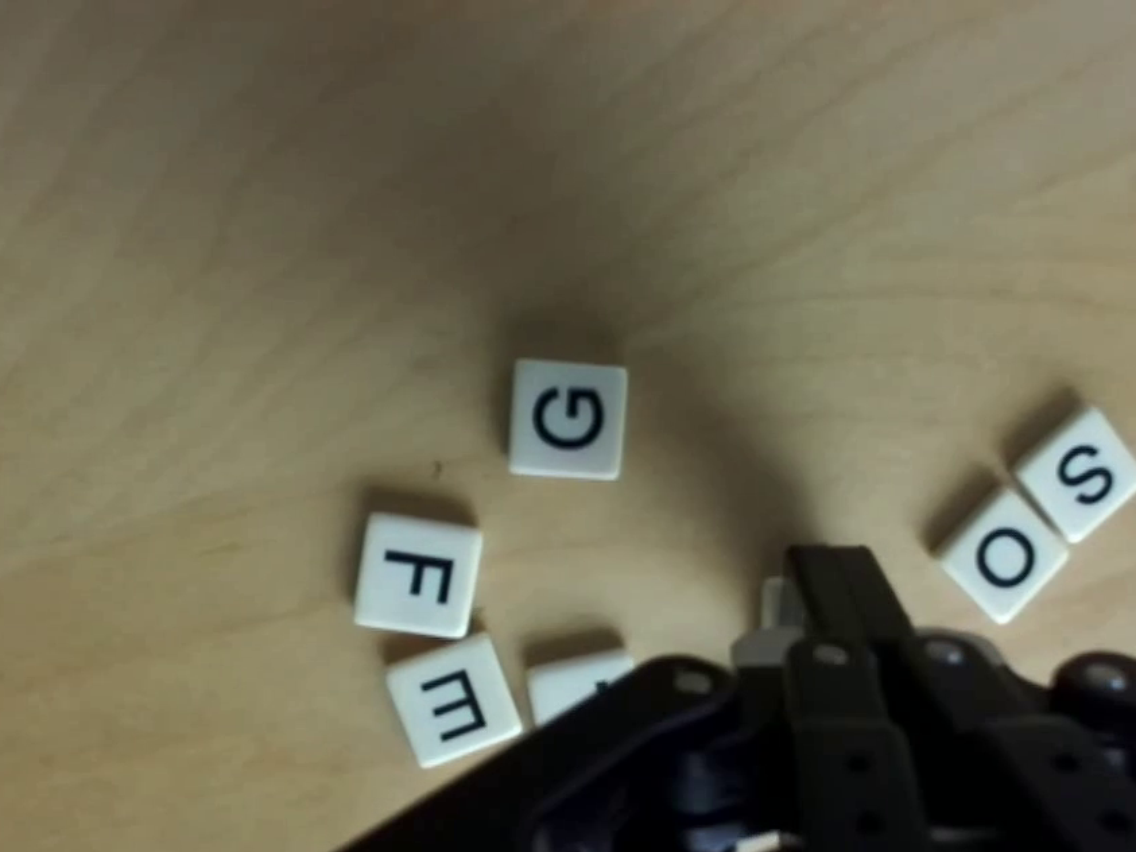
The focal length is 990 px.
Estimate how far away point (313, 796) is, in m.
0.170
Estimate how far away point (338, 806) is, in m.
0.171
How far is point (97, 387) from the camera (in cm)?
15.5
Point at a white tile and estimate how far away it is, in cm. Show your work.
Position in the image: (1078, 473)
Edge pixels: (1042, 508), (1123, 441)
Size in the image = sqrt((1123 - 1042)^2 + (508 - 441)^2) = 105 px
Actual size: about 1.9 cm
Distance = focal length * actual size / size in the image = 990 * 1.9 / 105 = 17.9 cm
